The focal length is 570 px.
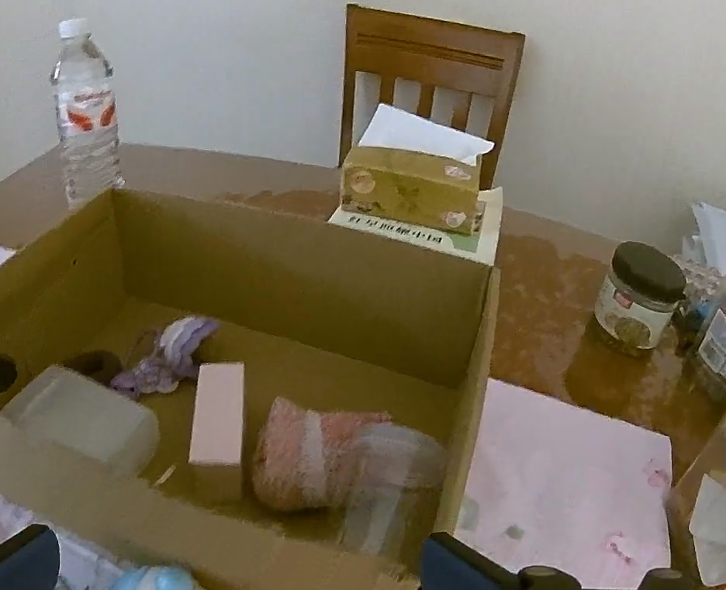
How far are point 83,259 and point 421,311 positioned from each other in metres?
0.245

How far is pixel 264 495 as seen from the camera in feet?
0.975

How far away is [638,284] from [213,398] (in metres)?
0.355

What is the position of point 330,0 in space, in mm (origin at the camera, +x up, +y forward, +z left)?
(677, 1202, 40)

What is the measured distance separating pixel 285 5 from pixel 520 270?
977mm

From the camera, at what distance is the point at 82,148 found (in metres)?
0.526

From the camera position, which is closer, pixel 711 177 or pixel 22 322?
pixel 22 322

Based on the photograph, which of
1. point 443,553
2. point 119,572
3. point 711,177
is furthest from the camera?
point 711,177

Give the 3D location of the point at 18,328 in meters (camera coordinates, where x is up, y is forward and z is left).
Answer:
(-0.015, 0.332, 0.225)

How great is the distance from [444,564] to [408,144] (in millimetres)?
513

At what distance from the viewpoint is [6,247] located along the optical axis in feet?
1.715

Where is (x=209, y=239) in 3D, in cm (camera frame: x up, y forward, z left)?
(4.1, 40.7, 10.9)

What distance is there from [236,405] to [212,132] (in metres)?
1.268

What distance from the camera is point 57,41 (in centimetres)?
137.0

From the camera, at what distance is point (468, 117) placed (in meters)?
1.240

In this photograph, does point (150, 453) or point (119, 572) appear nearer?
point (119, 572)

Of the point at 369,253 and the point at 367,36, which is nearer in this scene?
the point at 369,253

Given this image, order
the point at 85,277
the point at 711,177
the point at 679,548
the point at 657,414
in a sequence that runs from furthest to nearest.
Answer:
the point at 711,177
the point at 657,414
the point at 85,277
the point at 679,548

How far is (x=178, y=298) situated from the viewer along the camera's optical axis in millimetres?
448

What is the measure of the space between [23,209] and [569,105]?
3.615 ft

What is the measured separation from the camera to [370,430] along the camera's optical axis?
0.287 meters

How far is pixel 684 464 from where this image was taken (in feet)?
1.273

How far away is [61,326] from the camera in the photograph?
37.8 centimetres
